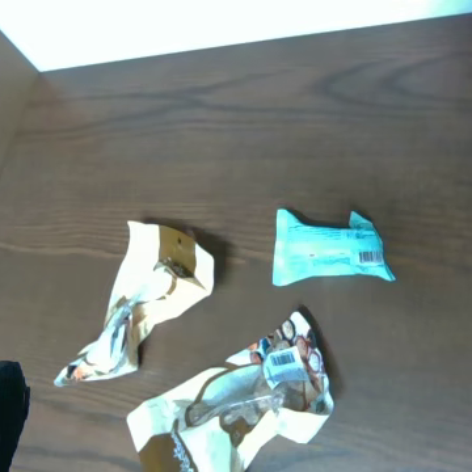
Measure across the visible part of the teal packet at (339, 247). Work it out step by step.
Physical size ≈ 11.0 cm
Edge pixels: (275, 247), (382, 247)
Size in the image = 382 - 275 = 107 px
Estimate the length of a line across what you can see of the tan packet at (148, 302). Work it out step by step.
Physical size ≈ 17.9 cm
Edge pixels: (113, 377), (181, 232)
Size in the image = √((181 - 113)² + (377 - 232)²) = 160 px
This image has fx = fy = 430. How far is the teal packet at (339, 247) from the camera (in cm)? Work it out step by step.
Distance = focal length × physical size / size in the image = 430 × 11.0 / 107 = 44.2 cm
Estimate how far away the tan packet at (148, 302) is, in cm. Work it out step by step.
Distance = focal length × physical size / size in the image = 430 × 17.9 / 160 = 48.1 cm
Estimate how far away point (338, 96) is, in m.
0.555
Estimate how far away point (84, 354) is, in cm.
47.5
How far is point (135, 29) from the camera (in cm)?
66.6
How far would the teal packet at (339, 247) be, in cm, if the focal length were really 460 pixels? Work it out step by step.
Distance = focal length × physical size / size in the image = 460 × 11.0 / 107 = 47.3 cm
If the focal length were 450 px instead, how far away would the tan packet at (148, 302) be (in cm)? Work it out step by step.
Distance = focal length × physical size / size in the image = 450 × 17.9 / 160 = 50.3 cm
